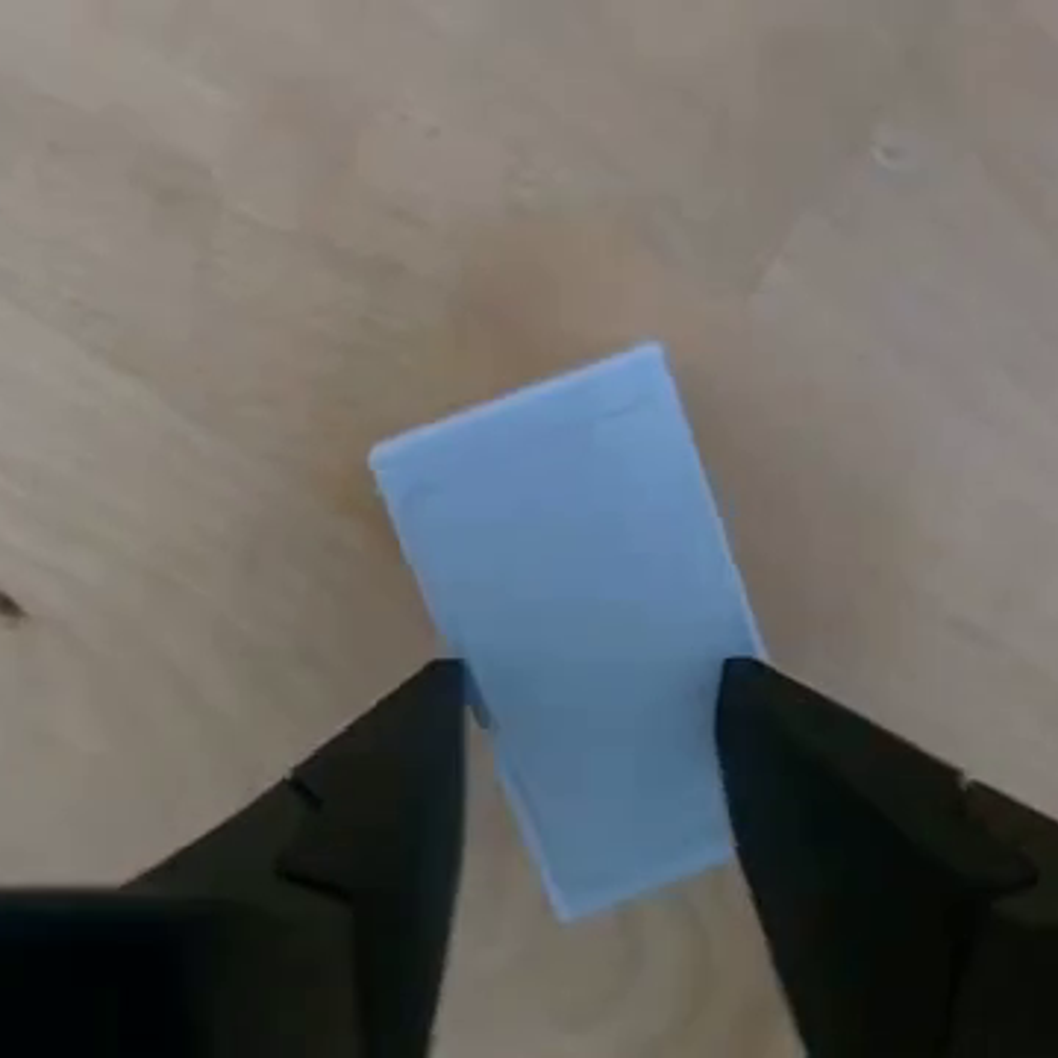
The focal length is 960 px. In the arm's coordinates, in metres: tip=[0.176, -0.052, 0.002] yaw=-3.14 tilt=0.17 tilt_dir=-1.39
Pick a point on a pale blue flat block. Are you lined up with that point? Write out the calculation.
Pale blue flat block: pixel (577, 615)
Where the gripper would land: (590, 698)
Error right in the picture ≈ -0.002 m
Error up in the picture ≈ 0.011 m
Picture right, in the arm's axes = (cos(yaw), sin(yaw)) = (cos(-3.14), sin(-3.14)) = (-1.000, -0.002)
Picture up, in the arm's axes = (-sin(yaw), cos(yaw)) = (0.002, -1.000)
Move = error right * picture right + error up * picture up = -0.002 * (-1.000, -0.002) + 0.011 * (0.002, -1.000) = (0.002, -0.011) m
Goal = tip + move = (0.176, -0.052) + (0.002, -0.011) = (0.178, -0.063) m
Length of the move = sqrt(0.002^2 + (-0.011)^2) = 0.011 m
Lined up (within 0.02 m)? 0.011 < 0.02, so yes
